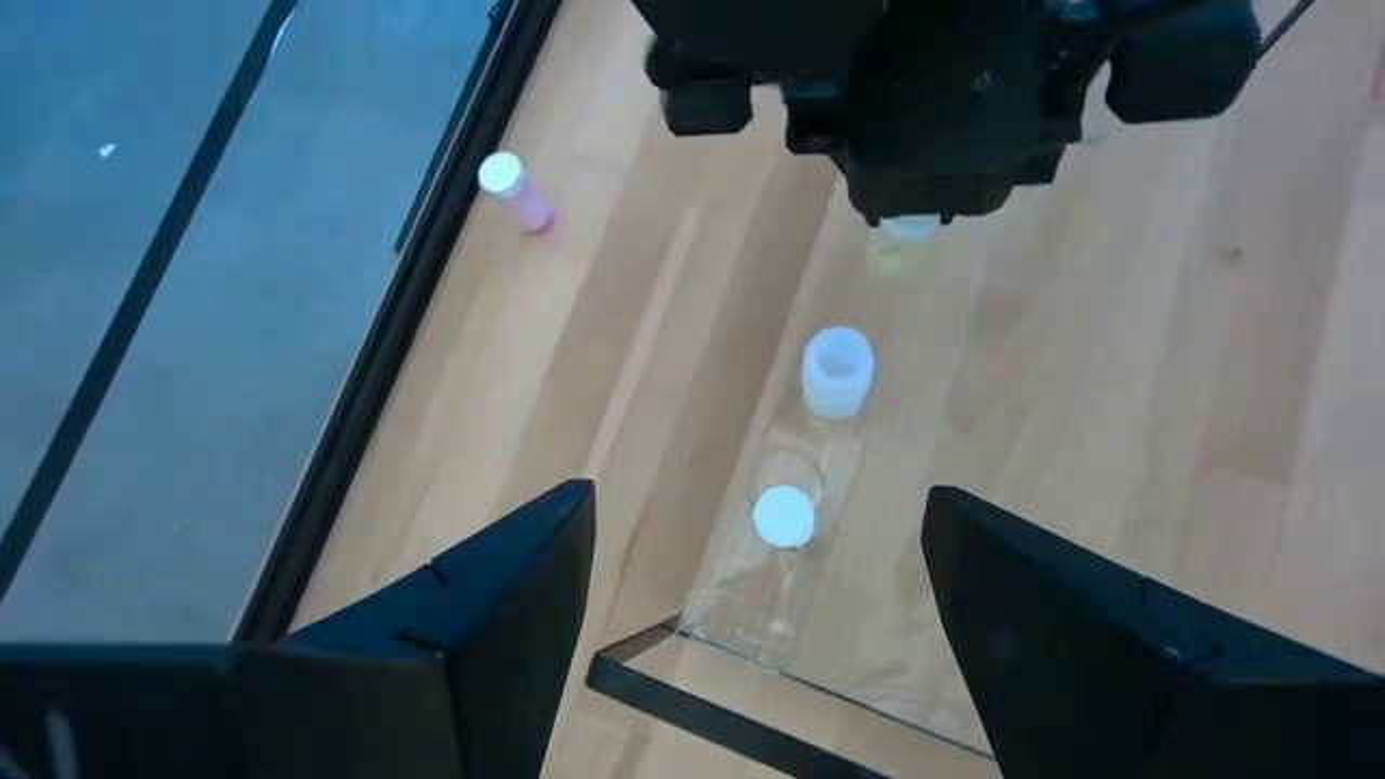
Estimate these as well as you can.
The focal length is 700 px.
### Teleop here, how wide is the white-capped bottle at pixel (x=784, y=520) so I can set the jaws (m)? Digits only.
0.027

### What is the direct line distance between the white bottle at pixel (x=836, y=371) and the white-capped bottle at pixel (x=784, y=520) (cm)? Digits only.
7.1

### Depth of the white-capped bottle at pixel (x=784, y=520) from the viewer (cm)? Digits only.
30.5

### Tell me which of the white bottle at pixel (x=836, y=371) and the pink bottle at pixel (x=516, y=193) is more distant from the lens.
pink bottle

